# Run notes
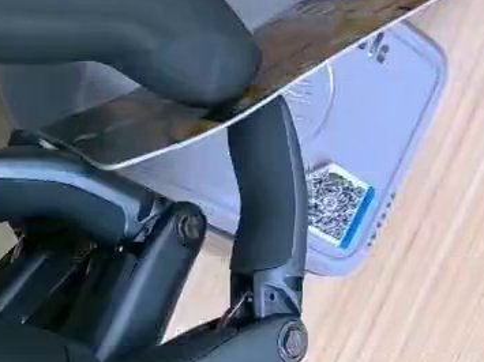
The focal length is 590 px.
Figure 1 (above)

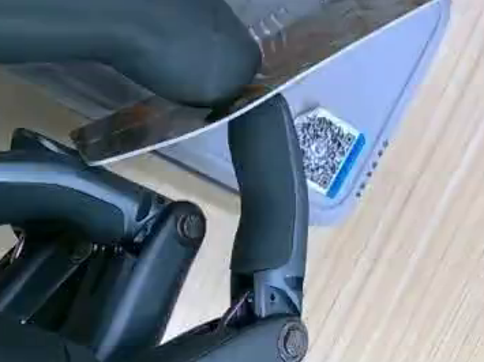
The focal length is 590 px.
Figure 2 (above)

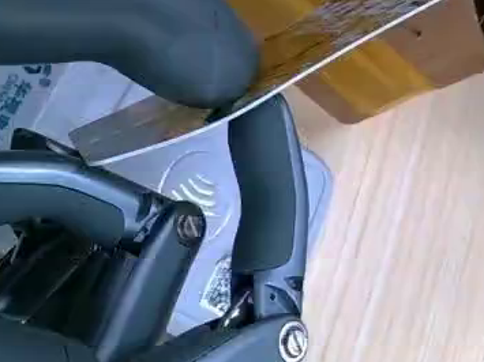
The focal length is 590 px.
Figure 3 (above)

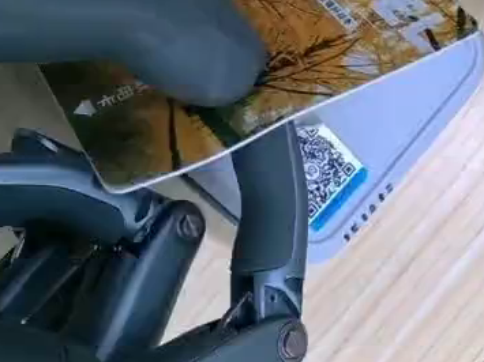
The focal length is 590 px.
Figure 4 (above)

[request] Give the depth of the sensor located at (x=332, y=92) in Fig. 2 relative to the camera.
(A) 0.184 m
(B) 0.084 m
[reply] A
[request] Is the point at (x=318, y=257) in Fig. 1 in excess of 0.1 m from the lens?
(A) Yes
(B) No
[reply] A
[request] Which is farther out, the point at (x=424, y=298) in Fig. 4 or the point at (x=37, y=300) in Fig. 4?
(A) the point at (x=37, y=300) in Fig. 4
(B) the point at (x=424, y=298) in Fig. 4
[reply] B
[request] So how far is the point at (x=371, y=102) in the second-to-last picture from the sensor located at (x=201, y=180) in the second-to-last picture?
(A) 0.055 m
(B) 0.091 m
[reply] B
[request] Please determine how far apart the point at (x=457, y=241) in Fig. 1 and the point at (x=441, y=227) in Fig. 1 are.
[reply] 0.011 m
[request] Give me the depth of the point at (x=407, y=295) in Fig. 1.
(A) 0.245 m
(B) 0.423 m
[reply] A
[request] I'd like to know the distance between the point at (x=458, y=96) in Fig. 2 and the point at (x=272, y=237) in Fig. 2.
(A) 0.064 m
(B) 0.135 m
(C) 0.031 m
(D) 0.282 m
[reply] B
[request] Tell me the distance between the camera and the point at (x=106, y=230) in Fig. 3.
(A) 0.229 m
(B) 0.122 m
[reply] B
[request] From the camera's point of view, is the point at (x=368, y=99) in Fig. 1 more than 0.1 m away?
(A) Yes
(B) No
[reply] A
